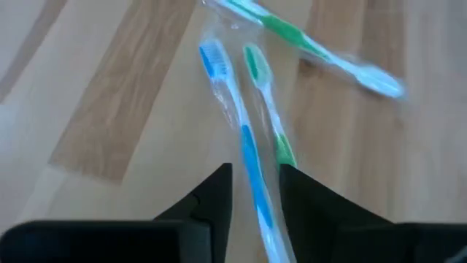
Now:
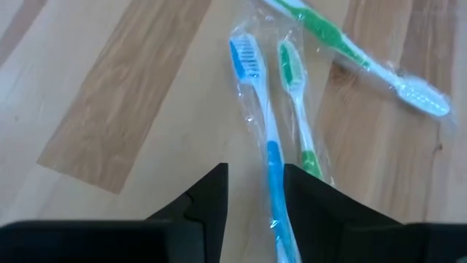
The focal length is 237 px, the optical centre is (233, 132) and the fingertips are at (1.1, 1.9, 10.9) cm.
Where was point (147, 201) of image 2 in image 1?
[143, 192]
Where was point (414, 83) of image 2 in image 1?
[370, 70]
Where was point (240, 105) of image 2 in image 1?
[217, 100]
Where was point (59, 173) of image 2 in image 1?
[66, 173]
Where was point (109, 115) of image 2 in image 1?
[108, 119]
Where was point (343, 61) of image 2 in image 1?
[307, 56]
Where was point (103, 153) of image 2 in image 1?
[105, 152]
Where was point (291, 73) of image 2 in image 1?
[256, 70]
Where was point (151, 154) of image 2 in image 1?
[146, 150]
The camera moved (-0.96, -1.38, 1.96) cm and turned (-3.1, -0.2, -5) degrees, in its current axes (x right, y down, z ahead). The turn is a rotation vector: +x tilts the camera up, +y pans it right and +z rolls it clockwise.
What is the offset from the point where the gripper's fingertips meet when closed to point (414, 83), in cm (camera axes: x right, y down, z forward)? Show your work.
In image 1: (370, 70)
Lens distortion: small
With the camera's turn undone = (370, 70) rotated by (3.1, 0.2, 5) degrees = (379, 68)
Parallax in x = 379 − 414 = -35 px
Pixels from centre = 379 − 233 = 146 px
Depth = (focal length × move right − pixels from centre × move ahead) / parallax = (237 × (-0.96) − 146 × 1.96) / (-35) = (-227.52 − 286.16) / (-35) = -513.68 / (-35) = 14.7 cm
Right of the camera ≈ 11.4 cm
Down from the camera ≈ -3.0 cm
Offset = (right, down, depth) − fingertips = (11.4, -3.0, 14.7) − (1.1, 1.9, 10.9) = (10.3, -4.9, 3.8) cm
Between the fingers? no
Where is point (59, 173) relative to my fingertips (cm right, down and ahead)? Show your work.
In image 1: (66, 173)
Lens distortion: small
With the camera's turn undone = (66, 173) rotated by (3.1, 0.2, 5) degrees = (66, 145)
Parallax in y = 145 − 173 = -28 px
Pixels from centre = 145 − 132 = 13 px
Depth = (focal length × move down − pixels from centre × move ahead) / parallax = (237 × (-1.38) − 13 × 1.96) / (-28) = (-327.06 − 25.48) / (-28) = -352.54 / (-28) = 12.6 cm
Right of the camera ≈ -9.4 cm
Down from the camera ≈ 2.2 cm
Offset = (right, down, depth) − fingertips = (-9.4, 2.2, 12.6) − (1.1, 1.9, 10.9) = (-10.5, 0.3, 1.7) cm
Between the fingers? no
